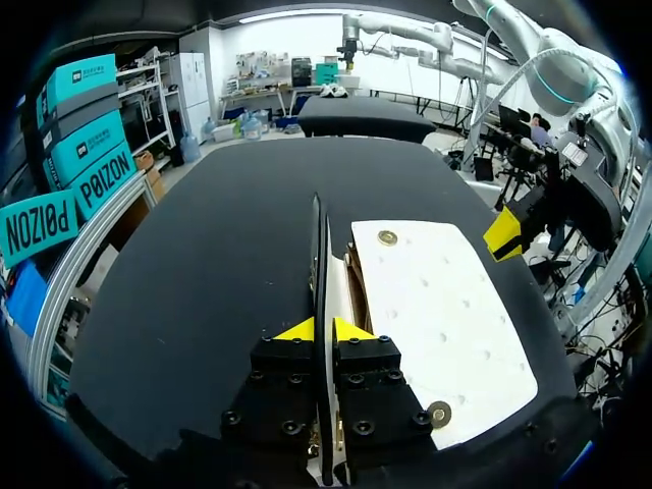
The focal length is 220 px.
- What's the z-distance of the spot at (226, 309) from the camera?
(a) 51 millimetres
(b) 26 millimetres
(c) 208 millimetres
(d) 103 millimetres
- (c) 208 millimetres
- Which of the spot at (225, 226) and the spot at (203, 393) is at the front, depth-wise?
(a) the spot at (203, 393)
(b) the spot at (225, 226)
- (a) the spot at (203, 393)
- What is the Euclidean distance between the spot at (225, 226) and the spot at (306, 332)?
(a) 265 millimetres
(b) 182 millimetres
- (a) 265 millimetres
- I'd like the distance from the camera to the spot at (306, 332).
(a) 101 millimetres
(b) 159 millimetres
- (a) 101 millimetres
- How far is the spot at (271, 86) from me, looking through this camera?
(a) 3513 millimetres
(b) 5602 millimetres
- (a) 3513 millimetres
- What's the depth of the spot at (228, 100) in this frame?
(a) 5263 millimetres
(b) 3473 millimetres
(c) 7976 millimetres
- (b) 3473 millimetres
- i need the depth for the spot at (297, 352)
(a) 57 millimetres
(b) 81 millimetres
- (b) 81 millimetres
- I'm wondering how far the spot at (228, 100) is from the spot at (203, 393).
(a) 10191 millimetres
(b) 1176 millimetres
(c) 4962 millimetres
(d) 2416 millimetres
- (c) 4962 millimetres
